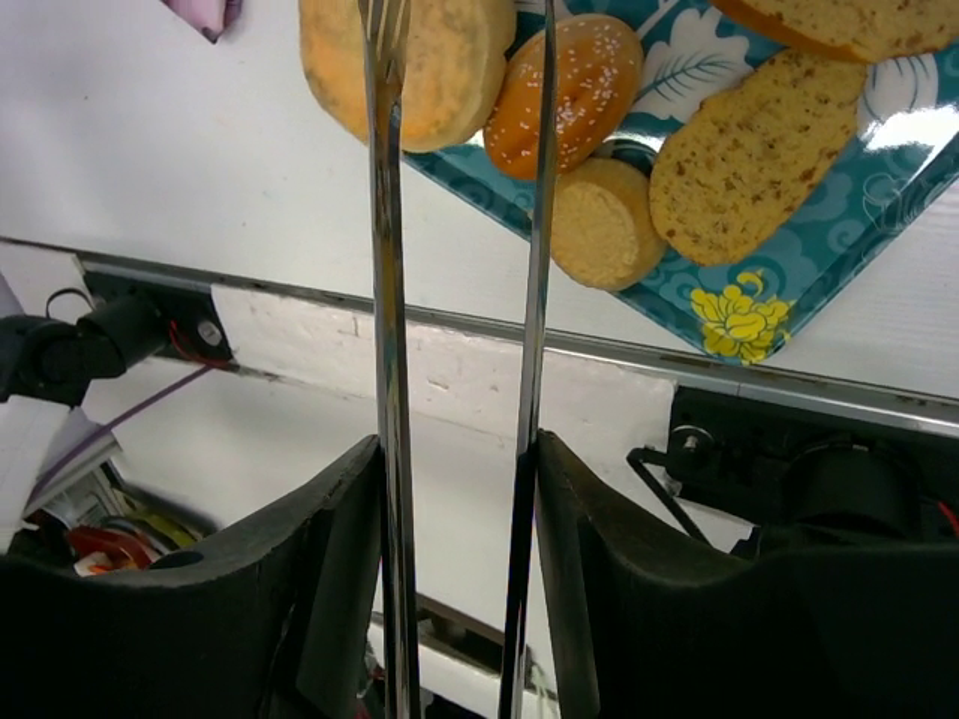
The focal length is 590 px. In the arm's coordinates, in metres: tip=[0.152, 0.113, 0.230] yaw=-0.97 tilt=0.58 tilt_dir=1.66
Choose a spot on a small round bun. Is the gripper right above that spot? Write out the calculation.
Small round bun: pixel (603, 225)
Going straight down, the gripper lands at: (654, 219)
Error right in the image ≈ -0.022 m
Error up in the image ≈ -0.003 m
Image right, in the arm's axes = (cos(yaw), sin(yaw)) = (cos(-0.97), sin(-0.97)) = (0.565, -0.825)
Image up, in the arm's axes = (-sin(yaw), cos(yaw)) = (0.825, 0.565)
Move = error right × image right + error up × image up = -0.022 × (0.565, -0.825) + (-0.003) × (0.825, 0.565) = (-0.015, 0.016) m
Target = tip + move = (0.152, 0.113) + (-0.015, 0.016) = (0.137, 0.129) m
Distance to move = √((-0.015)² + 0.016²) = 0.022 m
Lined up (within 0.02 m)? 0.022 ≥ 0.02, so no
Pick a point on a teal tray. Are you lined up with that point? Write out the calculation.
Teal tray: pixel (838, 225)
Going straight down, the gripper lands at: (654, 219)
Error right in the image ≈ 0.075 m
Error up in the image ≈ 0.000 m
Image right, in the arm's axes = (cos(yaw), sin(yaw)) = (cos(-0.97), sin(-0.97)) = (0.565, -0.825)
Image up, in the arm's axes = (-sin(yaw), cos(yaw)) = (0.825, 0.565)
Move = error right × image right + error up × image up = 0.075 × (0.565, -0.825) + 0.000 × (0.825, 0.565) = (0.042, -0.062) m
Target = tip + move = (0.152, 0.113) + (0.042, -0.062) = (0.194, 0.051) m
Distance to move = √(0.042² + (-0.062)²) = 0.075 m
Lined up (within 0.02 m)? 0.075 ≥ 0.02, so no
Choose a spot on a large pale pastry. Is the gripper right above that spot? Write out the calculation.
Large pale pastry: pixel (451, 60)
Going straight down, the gripper lands at: (654, 219)
Error right in the image ≈ -0.086 m
Error up in the image ≈ 0.066 m
Image right, in the arm's axes = (cos(yaw), sin(yaw)) = (cos(-0.97), sin(-0.97)) = (0.565, -0.825)
Image up, in the arm's axes = (-sin(yaw), cos(yaw)) = (0.825, 0.565)
Move = error right × image right + error up × image up = -0.086 × (0.565, -0.825) + 0.066 × (0.825, 0.565) = (0.006, 0.108) m
Target = tip + move = (0.152, 0.113) + (0.006, 0.108) = (0.158, 0.221) m
Distance to move = √(0.006² + 0.108²) = 0.108 m
Lined up (within 0.02 m)? 0.108 ≥ 0.02, so no
